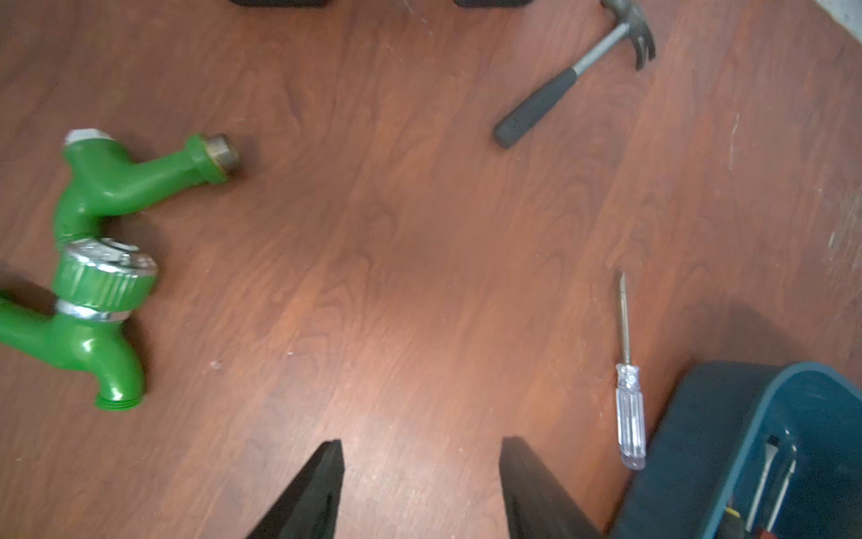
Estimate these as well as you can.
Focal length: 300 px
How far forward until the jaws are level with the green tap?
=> 78 millimetres.
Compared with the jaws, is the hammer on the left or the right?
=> Right.
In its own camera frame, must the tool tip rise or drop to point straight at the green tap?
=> Up.
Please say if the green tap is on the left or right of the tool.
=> Left.
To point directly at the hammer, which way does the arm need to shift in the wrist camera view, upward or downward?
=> Up.
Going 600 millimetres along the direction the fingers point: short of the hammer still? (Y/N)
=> N.
